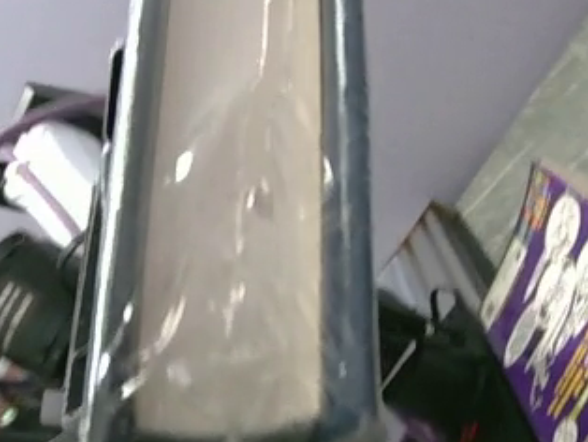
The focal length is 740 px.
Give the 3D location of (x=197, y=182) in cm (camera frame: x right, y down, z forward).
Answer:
(-0.9, -0.3, 6.5)

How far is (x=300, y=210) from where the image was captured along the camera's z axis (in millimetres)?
65

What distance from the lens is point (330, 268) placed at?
0.204 feet

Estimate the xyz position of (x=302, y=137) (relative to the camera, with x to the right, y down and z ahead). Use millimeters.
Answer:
(1, -7, 68)

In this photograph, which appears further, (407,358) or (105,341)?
(407,358)

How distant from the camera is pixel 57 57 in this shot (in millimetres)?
709

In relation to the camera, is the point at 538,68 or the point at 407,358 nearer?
the point at 407,358

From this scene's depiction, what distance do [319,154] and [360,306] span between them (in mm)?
15

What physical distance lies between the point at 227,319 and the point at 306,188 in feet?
0.05

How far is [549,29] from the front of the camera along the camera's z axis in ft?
2.40

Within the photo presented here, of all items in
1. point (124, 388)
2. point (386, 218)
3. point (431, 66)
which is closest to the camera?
point (124, 388)

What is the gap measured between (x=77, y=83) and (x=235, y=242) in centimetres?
69.9

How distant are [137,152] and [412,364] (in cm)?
45.9

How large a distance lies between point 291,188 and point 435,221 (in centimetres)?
72.1

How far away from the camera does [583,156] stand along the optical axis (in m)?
0.58

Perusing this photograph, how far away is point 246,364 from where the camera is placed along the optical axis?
58 millimetres

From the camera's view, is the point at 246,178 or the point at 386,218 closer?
the point at 246,178

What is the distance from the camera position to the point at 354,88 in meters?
0.07

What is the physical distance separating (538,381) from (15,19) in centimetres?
55.7

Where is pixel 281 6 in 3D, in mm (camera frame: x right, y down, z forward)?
(-1, -21, 75)

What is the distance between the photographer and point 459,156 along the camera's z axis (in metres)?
0.78

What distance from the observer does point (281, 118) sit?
69 millimetres

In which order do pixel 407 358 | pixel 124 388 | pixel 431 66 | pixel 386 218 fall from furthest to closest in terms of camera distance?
pixel 386 218 → pixel 431 66 → pixel 407 358 → pixel 124 388
